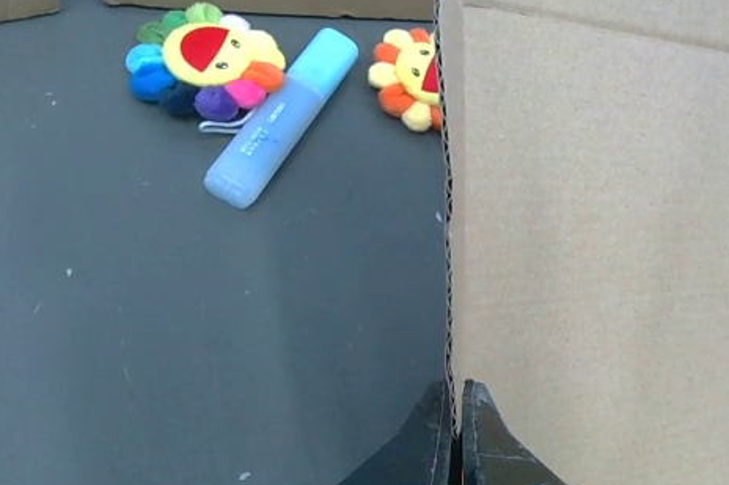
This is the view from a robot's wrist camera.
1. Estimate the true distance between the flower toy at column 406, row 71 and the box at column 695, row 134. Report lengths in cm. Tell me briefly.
Around 17.9 centimeters, point to point.
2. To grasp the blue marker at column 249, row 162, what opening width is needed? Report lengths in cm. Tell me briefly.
Just about 2.2 centimeters.
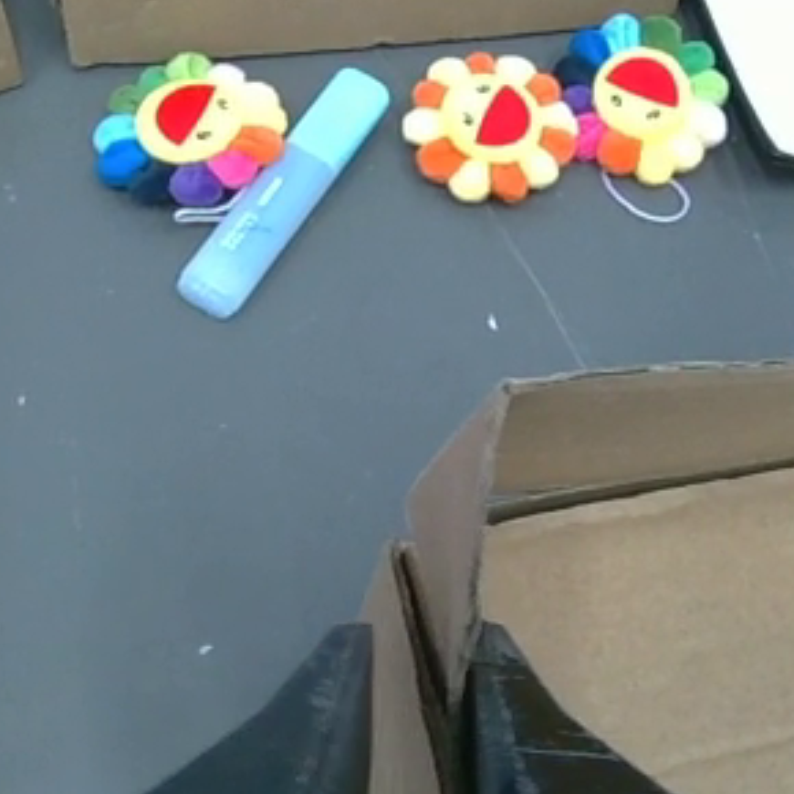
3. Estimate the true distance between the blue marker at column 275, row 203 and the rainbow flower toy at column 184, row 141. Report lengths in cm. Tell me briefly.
Around 4.1 centimeters, point to point.
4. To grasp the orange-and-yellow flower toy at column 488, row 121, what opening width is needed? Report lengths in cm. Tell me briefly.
Just about 6.8 centimeters.
